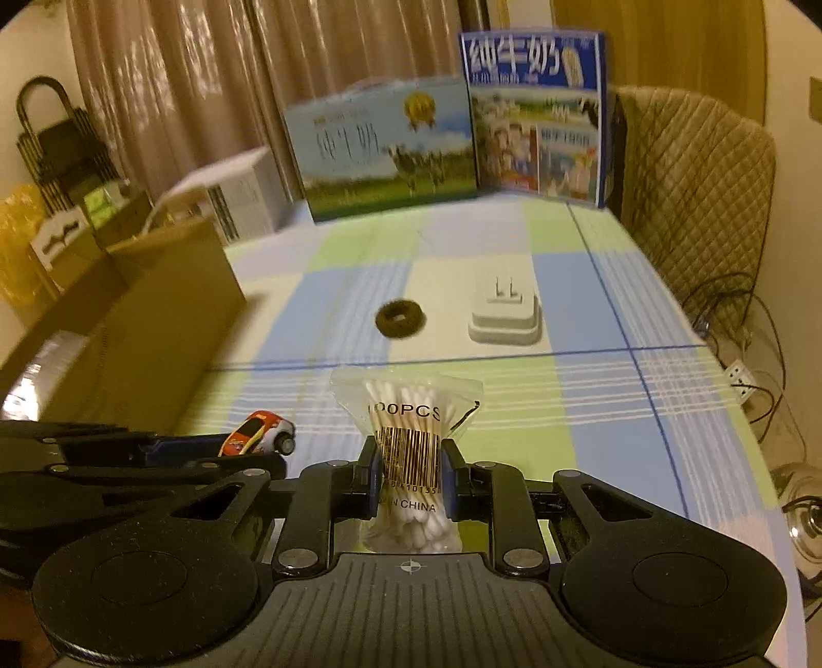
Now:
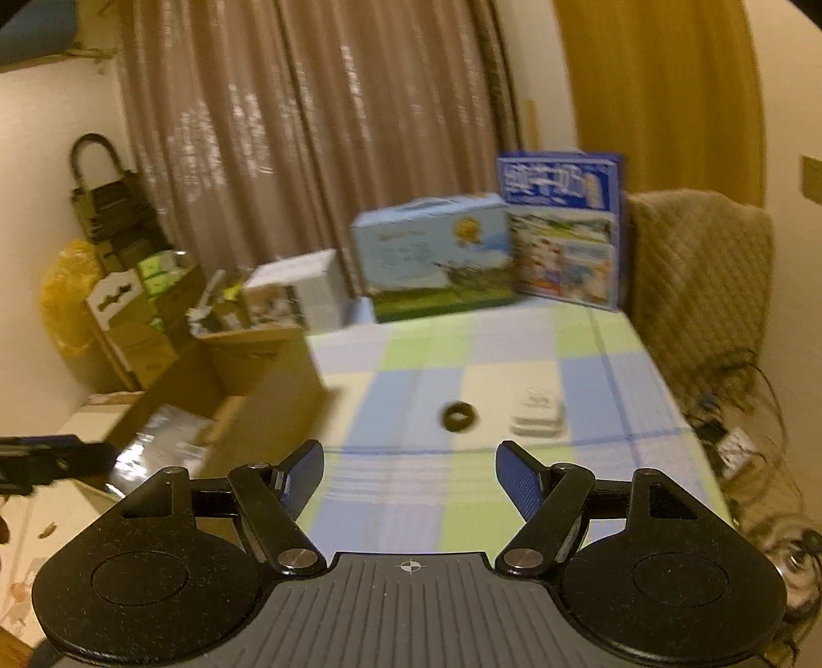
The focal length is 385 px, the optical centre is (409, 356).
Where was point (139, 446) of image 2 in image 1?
[27, 379]
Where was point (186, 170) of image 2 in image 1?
[135, 100]
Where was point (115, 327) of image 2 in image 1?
[56, 266]
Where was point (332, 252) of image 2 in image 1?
[266, 151]
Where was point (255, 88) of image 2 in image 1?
[206, 6]
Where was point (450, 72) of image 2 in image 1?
out of view
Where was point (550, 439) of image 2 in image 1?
[524, 346]
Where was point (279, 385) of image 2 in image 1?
[172, 286]
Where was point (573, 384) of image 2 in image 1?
[551, 281]
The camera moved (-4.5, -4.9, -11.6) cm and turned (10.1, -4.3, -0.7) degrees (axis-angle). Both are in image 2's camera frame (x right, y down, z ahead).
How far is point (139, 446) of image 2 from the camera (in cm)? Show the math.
Match in image 1: (27, 379)
Lens distortion: too large to triangulate
Depth by eye ≈ 39.2 cm
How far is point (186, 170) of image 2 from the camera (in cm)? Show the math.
Match in image 1: (135, 100)
Lens distortion: too large to triangulate
Depth by eye ≈ 152.9 cm
